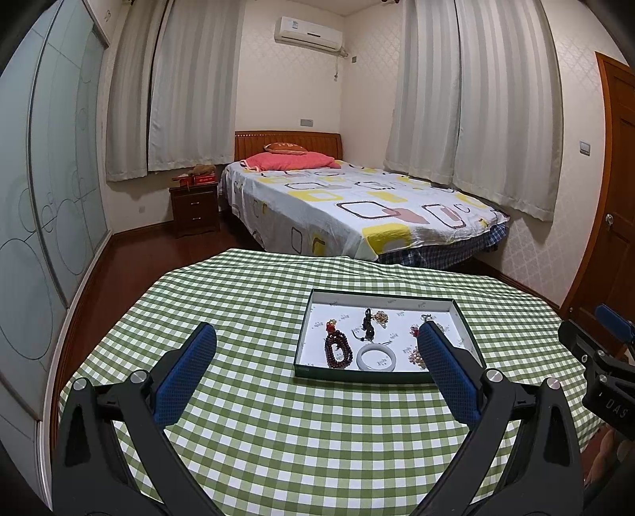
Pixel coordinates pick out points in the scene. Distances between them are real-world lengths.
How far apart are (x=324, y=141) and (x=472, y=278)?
2.607m

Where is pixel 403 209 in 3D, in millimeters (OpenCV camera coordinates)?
(395, -216, 1070)

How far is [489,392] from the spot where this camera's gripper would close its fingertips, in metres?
0.094

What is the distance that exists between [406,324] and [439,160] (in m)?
1.764

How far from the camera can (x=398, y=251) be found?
2.740 ft

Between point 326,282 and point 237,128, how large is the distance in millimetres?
2345

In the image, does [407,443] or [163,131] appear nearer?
[407,443]

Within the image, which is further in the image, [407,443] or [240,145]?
[240,145]

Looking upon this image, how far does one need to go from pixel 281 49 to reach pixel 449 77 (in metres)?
1.861

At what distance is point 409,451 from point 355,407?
4.28 inches

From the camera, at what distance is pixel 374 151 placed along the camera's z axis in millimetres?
2504

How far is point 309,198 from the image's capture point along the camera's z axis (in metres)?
1.092

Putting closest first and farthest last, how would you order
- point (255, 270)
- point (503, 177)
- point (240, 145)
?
point (255, 270) → point (503, 177) → point (240, 145)

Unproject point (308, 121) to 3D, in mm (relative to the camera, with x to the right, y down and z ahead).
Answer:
(-111, -1631, 2646)

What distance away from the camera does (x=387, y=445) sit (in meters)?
0.246

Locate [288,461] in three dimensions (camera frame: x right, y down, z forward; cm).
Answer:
(-3.7, 25.8, 22.6)

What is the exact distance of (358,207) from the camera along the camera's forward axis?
3.286 ft

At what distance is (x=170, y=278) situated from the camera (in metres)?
0.579

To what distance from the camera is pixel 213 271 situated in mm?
630

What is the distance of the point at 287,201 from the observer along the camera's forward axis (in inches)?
45.38

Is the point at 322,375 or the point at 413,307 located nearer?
the point at 322,375

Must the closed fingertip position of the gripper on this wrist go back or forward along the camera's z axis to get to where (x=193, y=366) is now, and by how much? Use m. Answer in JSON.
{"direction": "back", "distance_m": 0.047}

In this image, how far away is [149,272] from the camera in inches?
58.23

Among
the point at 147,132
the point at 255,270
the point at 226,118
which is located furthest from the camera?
the point at 226,118

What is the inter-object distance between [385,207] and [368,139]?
6.157 feet

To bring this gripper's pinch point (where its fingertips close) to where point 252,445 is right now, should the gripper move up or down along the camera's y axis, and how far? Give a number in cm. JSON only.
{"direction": "down", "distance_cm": 21.3}

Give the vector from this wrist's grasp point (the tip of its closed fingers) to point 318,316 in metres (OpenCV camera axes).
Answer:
(0.003, 0.089, 0.363)
